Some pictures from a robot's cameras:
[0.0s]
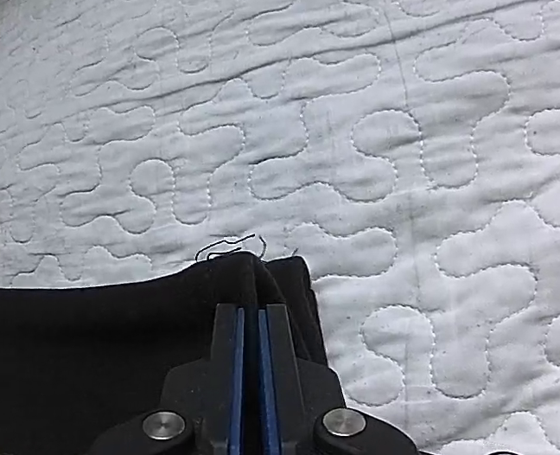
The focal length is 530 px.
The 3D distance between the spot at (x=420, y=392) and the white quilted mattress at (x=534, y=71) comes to 0.11 m.
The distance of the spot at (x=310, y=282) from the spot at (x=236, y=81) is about 0.09 m.
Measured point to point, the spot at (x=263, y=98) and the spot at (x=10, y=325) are 0.15 m apart.
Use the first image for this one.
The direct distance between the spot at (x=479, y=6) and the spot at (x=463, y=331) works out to 0.11 m.
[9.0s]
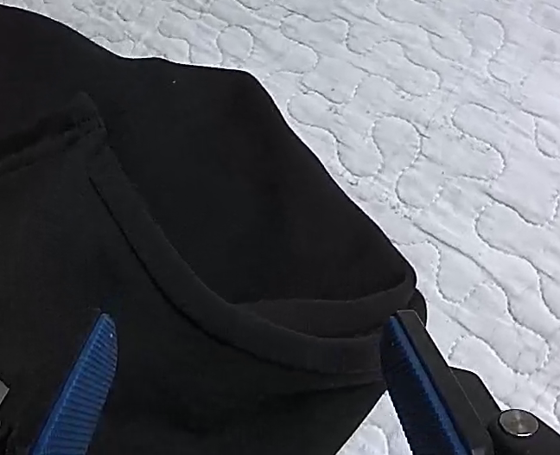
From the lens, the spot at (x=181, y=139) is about 0.21 m away.
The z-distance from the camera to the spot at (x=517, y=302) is 0.17 m.
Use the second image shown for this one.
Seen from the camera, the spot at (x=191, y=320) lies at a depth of 0.18 m.
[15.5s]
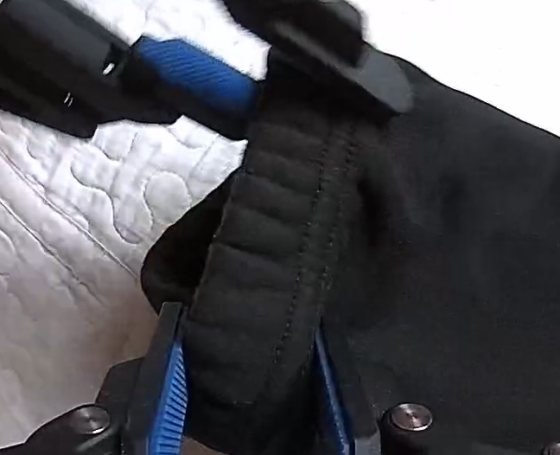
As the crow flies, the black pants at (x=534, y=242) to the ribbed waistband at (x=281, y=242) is 0.09 m.
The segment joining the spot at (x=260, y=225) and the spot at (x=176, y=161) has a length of 0.10 m.
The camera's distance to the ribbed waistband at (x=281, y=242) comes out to 0.11 m.
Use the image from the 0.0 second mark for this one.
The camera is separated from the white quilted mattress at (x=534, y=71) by 0.15 m.
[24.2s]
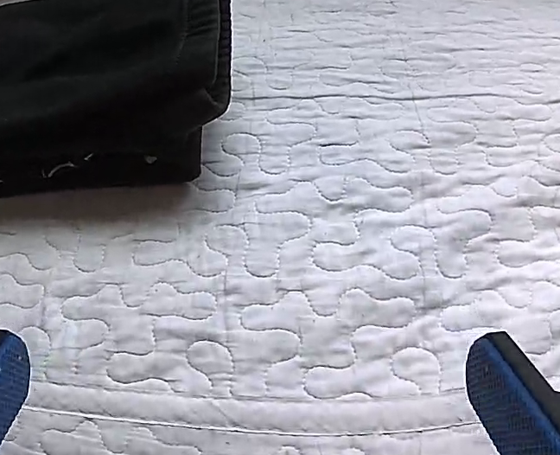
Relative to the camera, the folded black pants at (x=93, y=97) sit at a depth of 0.27 m.
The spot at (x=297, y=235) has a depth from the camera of 0.29 m.
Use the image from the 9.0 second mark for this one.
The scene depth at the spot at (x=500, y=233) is 0.18 m.
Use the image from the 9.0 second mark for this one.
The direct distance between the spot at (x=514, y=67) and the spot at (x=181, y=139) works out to 0.14 m.
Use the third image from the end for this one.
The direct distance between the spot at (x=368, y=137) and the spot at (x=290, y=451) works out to 0.12 m.
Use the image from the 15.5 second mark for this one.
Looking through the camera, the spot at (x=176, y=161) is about 0.20 m away.
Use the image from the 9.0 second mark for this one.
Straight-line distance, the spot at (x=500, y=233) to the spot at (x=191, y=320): 0.11 m.
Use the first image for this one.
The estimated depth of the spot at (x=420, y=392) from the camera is 0.15 m.
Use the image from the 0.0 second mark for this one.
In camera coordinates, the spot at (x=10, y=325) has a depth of 0.22 m.
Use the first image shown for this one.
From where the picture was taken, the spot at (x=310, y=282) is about 0.17 m away.
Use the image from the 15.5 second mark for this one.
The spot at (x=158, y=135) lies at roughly 0.21 m from the camera.
